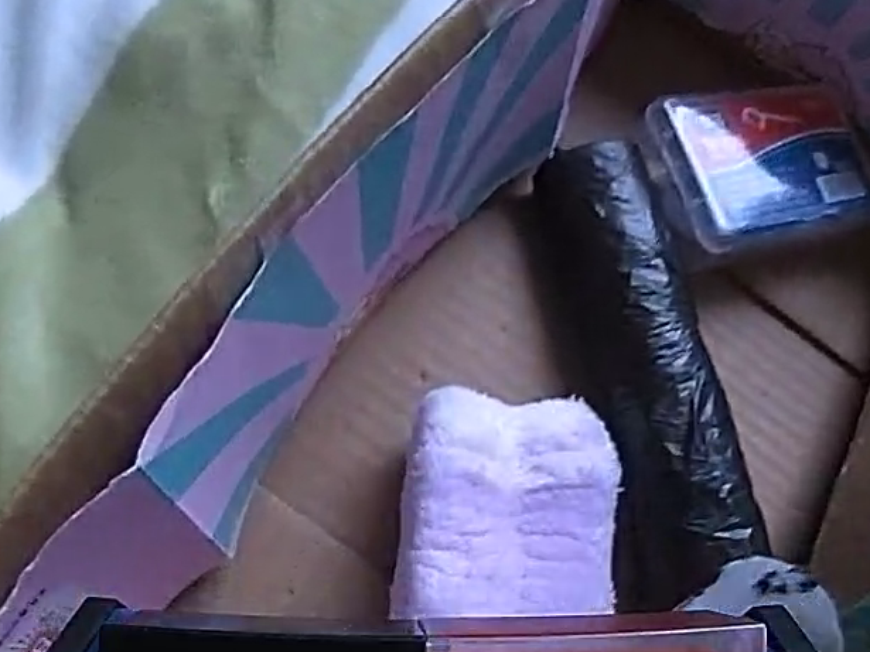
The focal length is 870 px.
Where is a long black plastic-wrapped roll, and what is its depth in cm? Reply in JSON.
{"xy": [645, 371], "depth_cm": 25.5}
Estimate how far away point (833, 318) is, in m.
0.28
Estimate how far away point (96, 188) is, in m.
0.25
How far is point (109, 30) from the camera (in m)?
0.26
